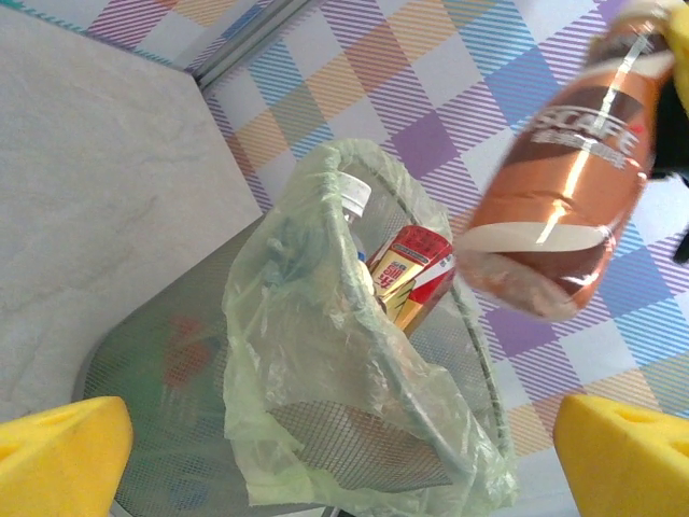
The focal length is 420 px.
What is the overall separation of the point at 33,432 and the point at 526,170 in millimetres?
175

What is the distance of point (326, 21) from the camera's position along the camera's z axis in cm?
74.8

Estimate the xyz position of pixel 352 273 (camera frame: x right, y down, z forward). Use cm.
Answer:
(0.7, 0.6, 20.8)

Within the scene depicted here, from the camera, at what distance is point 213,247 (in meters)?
0.596

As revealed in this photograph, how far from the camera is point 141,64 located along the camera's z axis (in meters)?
0.648

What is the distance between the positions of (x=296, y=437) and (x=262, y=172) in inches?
26.56

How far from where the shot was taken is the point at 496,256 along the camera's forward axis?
0.166 metres

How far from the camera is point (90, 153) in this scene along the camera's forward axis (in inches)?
18.92

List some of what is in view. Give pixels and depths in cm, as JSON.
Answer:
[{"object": "held bottle", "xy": [571, 205], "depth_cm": 15.8}, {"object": "lined bin", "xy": [323, 355], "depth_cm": 21.5}]

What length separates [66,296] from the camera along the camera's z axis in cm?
37.9

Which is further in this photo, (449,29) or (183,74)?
(183,74)

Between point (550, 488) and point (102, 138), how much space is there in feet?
2.961

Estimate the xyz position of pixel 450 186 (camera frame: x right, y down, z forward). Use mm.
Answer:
(192, -125, 724)

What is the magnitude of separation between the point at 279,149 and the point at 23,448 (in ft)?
2.596

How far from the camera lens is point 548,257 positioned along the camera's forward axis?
0.518 ft

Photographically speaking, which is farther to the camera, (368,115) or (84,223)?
(368,115)

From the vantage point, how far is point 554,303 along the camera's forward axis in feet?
0.535

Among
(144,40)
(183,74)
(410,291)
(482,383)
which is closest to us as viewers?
(410,291)
